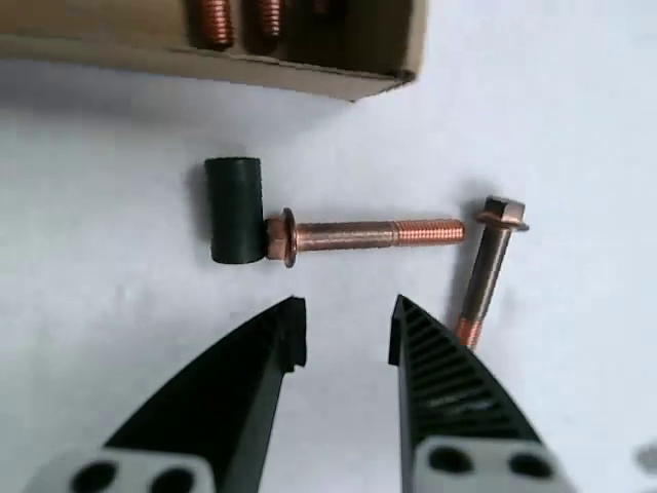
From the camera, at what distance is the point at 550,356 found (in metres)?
0.21

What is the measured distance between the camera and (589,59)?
0.17m

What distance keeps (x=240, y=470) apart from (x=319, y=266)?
10.0 centimetres

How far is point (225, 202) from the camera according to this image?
151 mm

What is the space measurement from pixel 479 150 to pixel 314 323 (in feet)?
0.30

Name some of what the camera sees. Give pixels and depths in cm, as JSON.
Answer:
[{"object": "box", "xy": [257, 73], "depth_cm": 13.1}, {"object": "bolt", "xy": [360, 235], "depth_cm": 16.7}]

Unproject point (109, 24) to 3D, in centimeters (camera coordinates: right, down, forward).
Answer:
(-6.6, -6.7, 14.5)

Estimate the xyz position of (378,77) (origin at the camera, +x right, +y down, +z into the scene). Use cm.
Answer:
(1.5, -4.3, 12.2)

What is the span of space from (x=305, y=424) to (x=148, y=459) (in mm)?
126

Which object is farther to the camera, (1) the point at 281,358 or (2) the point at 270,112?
(2) the point at 270,112

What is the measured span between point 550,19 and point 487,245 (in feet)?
0.27

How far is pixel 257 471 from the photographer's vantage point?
0.314 ft

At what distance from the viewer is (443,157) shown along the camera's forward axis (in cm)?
17.3

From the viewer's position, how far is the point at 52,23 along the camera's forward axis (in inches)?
5.60

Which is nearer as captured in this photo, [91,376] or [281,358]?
[281,358]

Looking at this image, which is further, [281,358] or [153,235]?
[153,235]

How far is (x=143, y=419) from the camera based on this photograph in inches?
3.42

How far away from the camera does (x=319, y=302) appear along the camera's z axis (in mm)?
180
